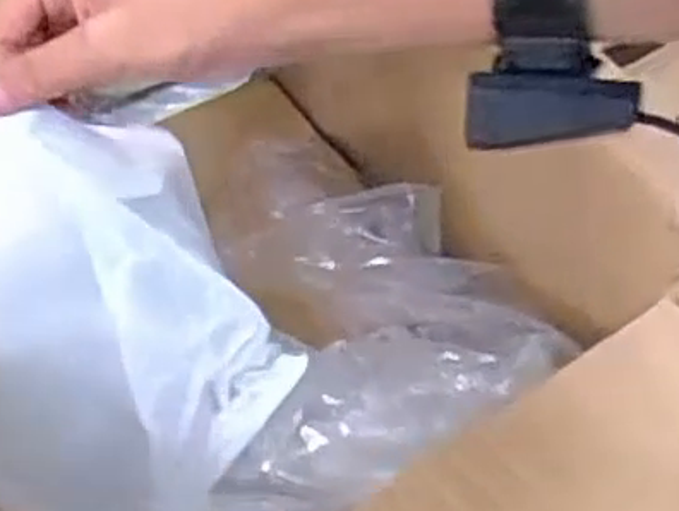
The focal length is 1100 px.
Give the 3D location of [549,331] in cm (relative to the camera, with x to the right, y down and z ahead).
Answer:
(11.6, 4.2, 61.0)

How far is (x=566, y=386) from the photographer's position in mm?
492

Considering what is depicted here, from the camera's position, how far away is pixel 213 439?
538mm

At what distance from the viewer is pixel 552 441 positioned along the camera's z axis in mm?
470

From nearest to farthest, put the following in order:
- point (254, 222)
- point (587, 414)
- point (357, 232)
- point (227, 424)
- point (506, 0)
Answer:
point (506, 0)
point (587, 414)
point (227, 424)
point (357, 232)
point (254, 222)

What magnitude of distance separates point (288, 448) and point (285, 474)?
0.014 meters

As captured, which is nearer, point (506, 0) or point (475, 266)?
point (506, 0)

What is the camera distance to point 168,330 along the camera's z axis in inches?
19.96

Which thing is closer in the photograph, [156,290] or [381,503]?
[381,503]

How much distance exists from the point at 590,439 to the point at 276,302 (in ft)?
0.853

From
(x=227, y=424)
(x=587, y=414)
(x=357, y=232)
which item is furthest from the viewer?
(x=357, y=232)

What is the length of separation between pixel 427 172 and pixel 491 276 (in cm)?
8.2

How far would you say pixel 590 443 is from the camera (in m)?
0.470

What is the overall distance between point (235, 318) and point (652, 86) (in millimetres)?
218

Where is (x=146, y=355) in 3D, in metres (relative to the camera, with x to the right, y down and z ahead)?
(-0.089, 0.046, 0.504)

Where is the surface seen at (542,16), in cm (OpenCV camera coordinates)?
(8.0, -9.4, 43.5)

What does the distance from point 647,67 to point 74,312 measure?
269 mm

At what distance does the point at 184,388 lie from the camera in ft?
1.686

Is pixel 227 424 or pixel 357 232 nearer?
pixel 227 424

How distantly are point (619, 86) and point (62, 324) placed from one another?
26.6cm

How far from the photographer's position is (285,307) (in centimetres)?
68.1

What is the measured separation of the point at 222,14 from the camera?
1.461ft

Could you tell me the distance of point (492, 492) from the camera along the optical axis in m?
0.452
